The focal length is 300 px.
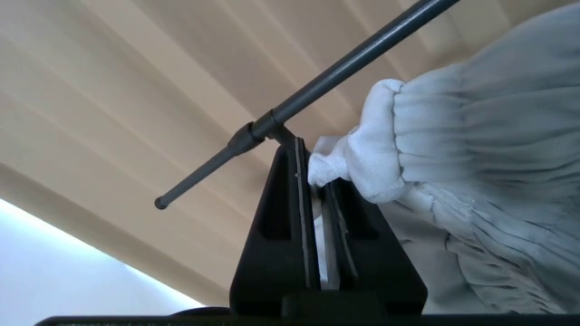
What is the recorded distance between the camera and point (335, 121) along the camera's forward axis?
0.626 metres

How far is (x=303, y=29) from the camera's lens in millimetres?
479

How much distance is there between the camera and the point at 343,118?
0.620 meters

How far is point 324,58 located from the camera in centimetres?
50.3

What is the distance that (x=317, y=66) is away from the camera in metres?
0.511

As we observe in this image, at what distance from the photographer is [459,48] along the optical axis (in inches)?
19.06

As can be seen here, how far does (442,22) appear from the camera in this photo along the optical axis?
0.469m

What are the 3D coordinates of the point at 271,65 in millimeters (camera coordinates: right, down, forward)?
(-28, -169, 512)

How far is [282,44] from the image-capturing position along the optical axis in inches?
19.26

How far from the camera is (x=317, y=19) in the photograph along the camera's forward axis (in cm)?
47.2
